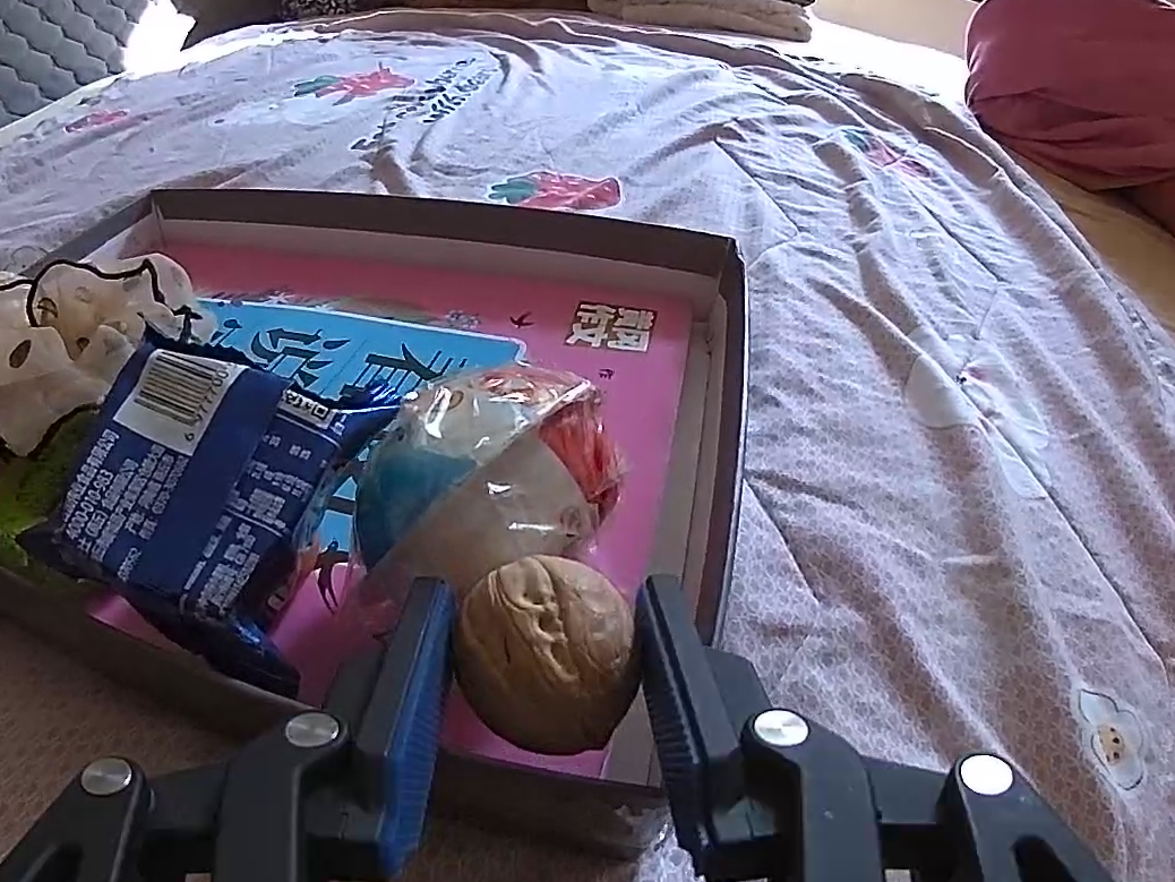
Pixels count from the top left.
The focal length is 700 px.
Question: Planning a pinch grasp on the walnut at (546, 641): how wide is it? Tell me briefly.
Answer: I'd estimate 2.9cm.

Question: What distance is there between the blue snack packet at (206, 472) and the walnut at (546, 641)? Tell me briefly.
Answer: My estimate is 6.9cm.

